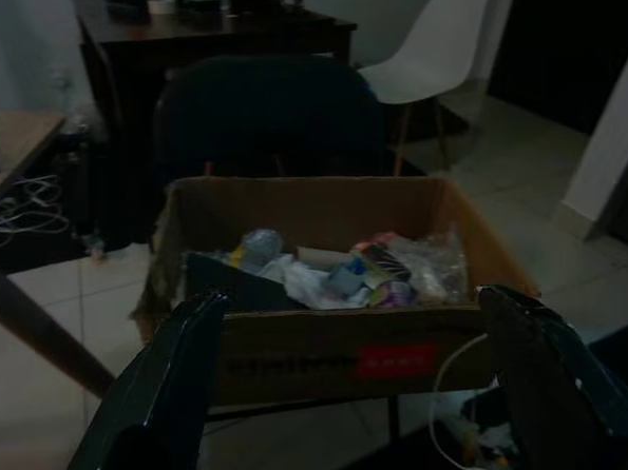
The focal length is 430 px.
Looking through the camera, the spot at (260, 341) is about 18.3in away.
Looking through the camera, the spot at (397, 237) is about 30.0in away.
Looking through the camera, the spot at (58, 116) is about 19.9in away.
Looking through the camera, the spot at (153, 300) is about 18.8in away.
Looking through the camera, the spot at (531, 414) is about 3.4in away.
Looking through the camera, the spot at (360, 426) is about 36.6in away.
